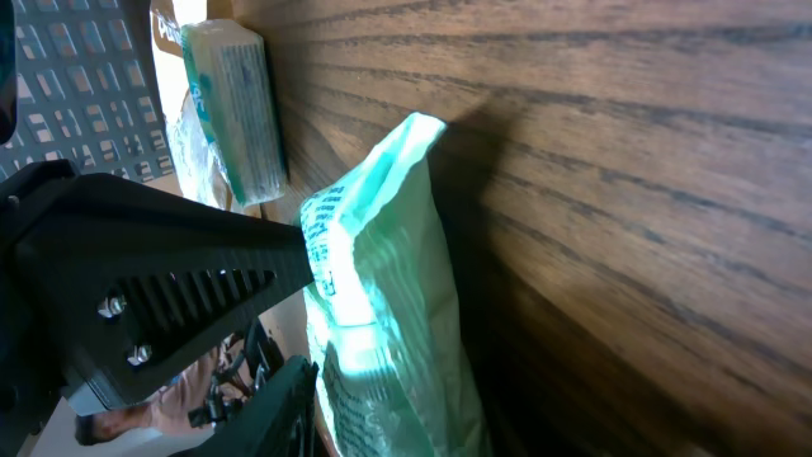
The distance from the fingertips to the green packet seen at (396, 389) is 2 cm.
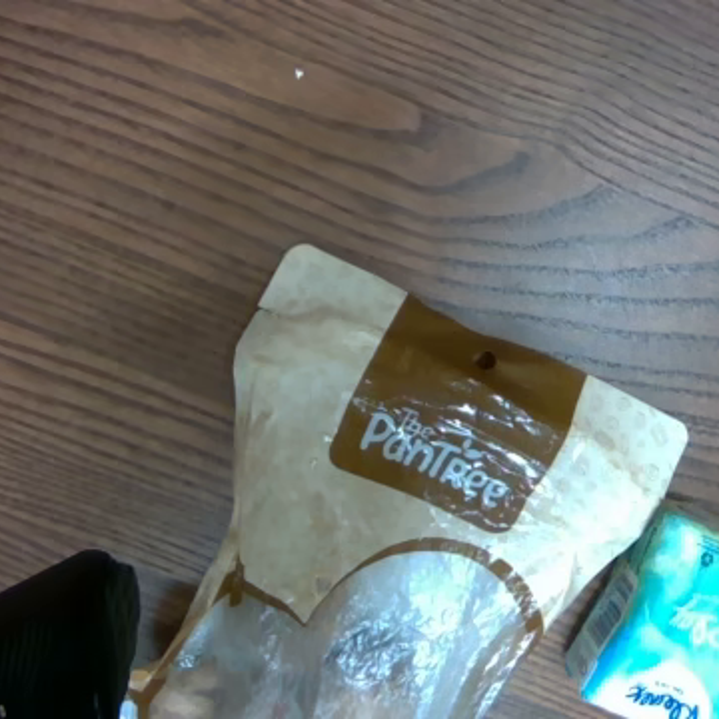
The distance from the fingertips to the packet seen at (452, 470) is 12 cm.
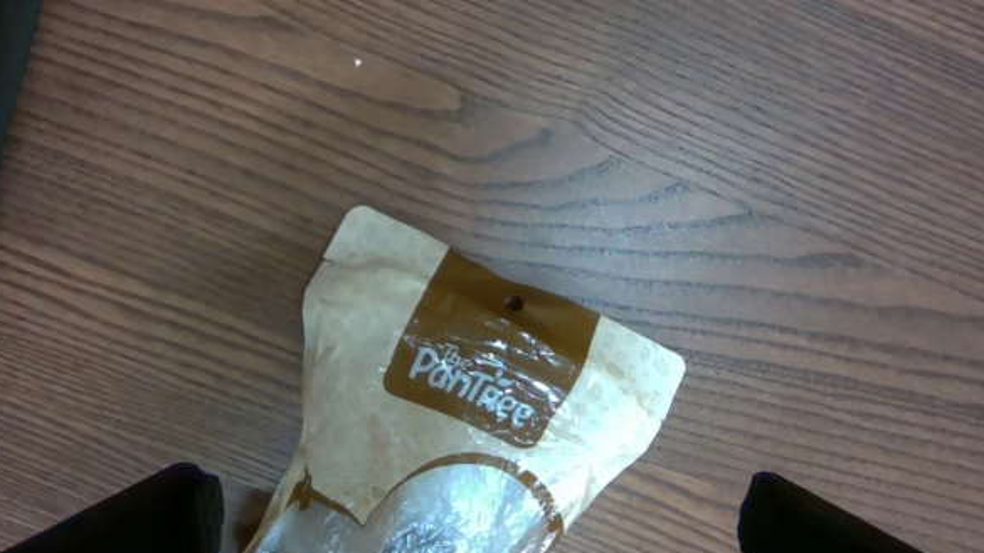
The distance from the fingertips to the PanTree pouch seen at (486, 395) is 12 cm.
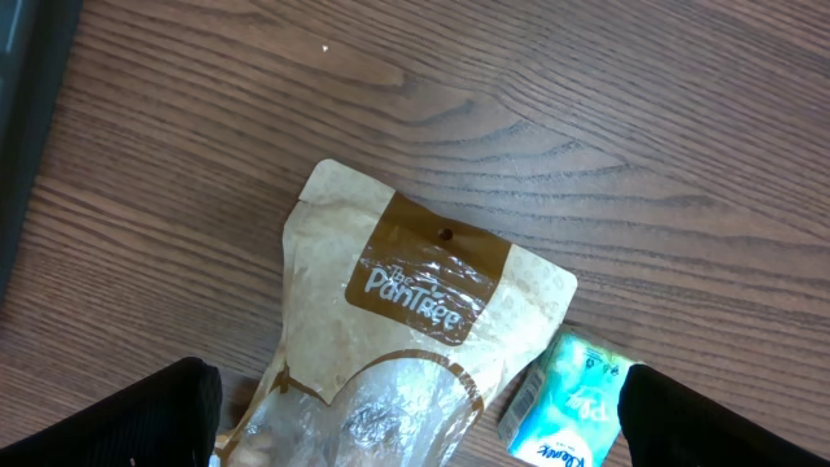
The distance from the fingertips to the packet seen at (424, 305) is 12 cm.
